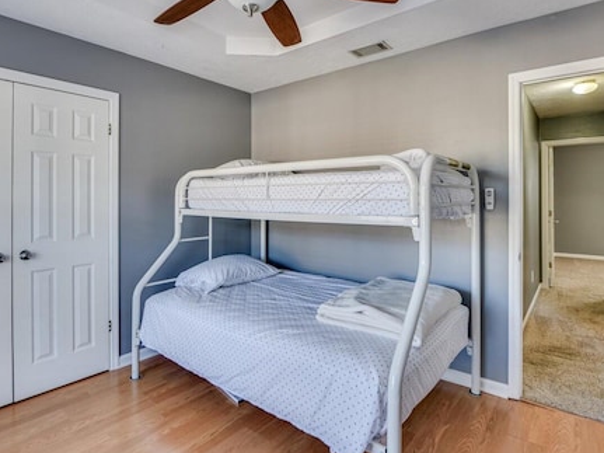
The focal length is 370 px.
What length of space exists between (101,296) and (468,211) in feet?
8.48

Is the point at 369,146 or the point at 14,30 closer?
the point at 14,30

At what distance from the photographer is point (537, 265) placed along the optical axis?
4.96m

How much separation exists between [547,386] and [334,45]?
9.05 ft

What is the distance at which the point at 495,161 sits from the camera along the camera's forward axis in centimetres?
249

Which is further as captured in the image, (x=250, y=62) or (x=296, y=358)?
(x=250, y=62)

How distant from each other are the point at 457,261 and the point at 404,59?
1.54 metres

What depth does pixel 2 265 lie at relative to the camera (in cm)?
216

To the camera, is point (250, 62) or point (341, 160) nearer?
point (341, 160)

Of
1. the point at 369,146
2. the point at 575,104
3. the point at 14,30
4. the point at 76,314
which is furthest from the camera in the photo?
the point at 575,104

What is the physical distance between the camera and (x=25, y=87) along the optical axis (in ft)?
7.14

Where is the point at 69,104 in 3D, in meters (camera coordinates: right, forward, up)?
(-1.61, 2.39, 0.84)

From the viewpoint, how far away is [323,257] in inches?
131

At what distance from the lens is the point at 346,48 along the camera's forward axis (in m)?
2.67

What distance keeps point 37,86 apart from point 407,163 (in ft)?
7.65

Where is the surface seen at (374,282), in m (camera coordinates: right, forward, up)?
(0.49, 2.62, -0.38)

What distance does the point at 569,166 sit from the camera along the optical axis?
300 inches

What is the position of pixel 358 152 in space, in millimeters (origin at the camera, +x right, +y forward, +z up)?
(453, 3072, 626)

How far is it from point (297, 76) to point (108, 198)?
1911mm

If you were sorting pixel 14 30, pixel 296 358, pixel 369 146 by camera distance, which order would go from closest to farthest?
pixel 296 358 → pixel 14 30 → pixel 369 146

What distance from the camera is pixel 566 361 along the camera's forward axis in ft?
10.1

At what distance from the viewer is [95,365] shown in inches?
105

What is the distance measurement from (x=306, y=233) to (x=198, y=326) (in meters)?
1.47
